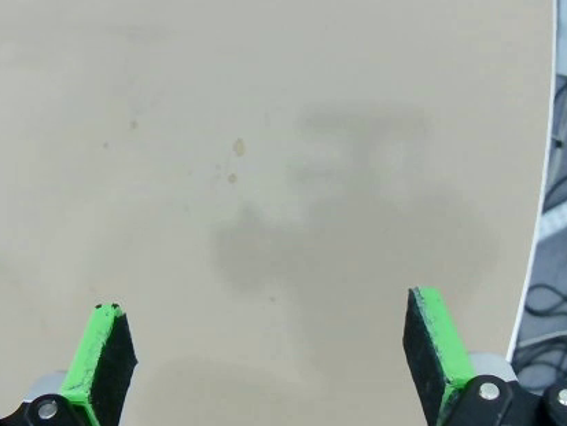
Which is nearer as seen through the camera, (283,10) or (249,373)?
(283,10)

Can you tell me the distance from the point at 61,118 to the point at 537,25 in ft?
1.212

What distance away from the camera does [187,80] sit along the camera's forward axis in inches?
13.31

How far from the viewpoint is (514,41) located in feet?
1.082

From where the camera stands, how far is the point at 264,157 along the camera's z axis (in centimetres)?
34.4

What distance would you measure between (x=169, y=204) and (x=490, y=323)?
0.259m

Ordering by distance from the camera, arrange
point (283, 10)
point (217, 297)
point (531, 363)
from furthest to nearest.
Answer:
point (531, 363)
point (217, 297)
point (283, 10)

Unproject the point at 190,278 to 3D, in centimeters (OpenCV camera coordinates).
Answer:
(-6.8, 4.8, 35.5)

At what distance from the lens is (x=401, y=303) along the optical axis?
0.355 m

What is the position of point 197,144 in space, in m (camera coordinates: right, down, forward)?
(-0.061, -0.048, 0.343)

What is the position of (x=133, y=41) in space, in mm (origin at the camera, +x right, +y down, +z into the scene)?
(-108, -124, 335)

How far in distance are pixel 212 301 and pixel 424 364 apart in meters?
0.254

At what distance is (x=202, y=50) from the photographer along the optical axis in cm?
33.5

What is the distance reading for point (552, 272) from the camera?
1176mm

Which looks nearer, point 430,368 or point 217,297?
point 430,368

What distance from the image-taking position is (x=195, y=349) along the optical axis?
36.2 centimetres

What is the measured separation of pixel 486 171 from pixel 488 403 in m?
0.278

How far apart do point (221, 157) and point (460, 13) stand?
204 millimetres

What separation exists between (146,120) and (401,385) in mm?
276

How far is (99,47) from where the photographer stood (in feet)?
1.102

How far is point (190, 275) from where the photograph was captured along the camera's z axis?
13.98 inches

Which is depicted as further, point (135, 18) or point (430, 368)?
point (135, 18)

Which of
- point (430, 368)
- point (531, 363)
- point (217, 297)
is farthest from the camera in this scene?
point (531, 363)
